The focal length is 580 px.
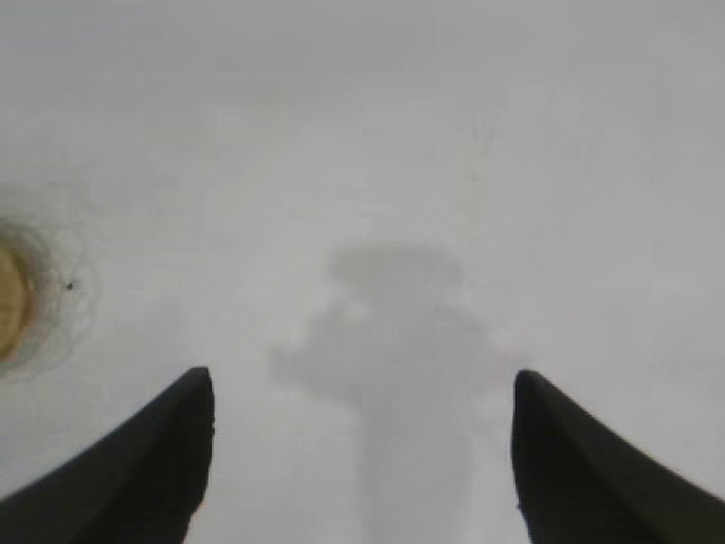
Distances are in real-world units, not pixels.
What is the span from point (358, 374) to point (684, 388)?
0.214 m

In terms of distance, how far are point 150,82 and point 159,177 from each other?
0.064m

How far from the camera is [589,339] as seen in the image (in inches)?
15.31

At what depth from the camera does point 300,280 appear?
15.37 inches

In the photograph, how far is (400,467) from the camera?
38.7cm

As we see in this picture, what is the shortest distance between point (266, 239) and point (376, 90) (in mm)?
126

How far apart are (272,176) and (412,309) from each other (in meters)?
0.130

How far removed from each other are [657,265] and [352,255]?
0.667 feet

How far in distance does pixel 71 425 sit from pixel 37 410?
25mm

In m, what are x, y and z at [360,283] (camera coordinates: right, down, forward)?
(-0.004, 0.016, 0.392)

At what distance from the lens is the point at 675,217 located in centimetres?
39.2

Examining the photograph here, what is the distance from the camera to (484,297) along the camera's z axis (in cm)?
39.2

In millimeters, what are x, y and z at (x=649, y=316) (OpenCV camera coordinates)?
(188, 38, 389)

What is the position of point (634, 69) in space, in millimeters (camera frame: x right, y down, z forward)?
(182, -129, 397)

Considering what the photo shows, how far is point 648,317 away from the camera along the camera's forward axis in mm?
389

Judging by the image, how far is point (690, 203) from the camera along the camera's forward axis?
0.392 meters

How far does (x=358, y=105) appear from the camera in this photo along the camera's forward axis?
39.6 centimetres

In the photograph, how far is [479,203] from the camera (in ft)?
1.292
